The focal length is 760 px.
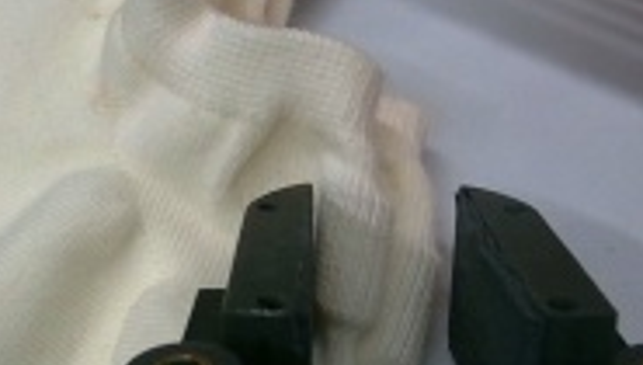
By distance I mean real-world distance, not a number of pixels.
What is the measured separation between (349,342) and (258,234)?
0.067 feet

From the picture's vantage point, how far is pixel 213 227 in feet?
0.332

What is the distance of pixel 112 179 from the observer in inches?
4.07

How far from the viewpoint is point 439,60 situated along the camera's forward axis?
135mm

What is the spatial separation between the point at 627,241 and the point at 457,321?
0.119 ft

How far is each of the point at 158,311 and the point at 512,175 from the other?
0.196 feet

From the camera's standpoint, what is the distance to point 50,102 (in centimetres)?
11.4

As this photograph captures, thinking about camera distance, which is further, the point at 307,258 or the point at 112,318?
the point at 112,318

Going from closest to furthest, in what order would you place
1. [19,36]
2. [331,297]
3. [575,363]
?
[575,363]
[331,297]
[19,36]

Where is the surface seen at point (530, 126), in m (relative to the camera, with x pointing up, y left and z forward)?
(0.009, -0.034, 0.124)

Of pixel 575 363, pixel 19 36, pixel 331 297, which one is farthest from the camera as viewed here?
pixel 19 36

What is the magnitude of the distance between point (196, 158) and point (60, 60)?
32mm

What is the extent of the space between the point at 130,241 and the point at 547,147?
67mm

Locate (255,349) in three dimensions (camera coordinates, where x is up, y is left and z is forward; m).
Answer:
(-0.015, 0.006, 0.069)

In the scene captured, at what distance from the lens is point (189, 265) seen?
10.0cm

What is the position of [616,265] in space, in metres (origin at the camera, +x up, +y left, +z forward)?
(-0.012, -0.043, 0.110)

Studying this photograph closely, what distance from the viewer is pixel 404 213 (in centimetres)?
9.7

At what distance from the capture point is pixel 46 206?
0.102 meters

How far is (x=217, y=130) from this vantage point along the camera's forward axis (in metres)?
0.101

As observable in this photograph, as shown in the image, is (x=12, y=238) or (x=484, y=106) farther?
(x=484, y=106)

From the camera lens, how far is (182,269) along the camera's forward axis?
100mm

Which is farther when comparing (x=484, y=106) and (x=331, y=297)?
(x=484, y=106)

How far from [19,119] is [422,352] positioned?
0.069 metres
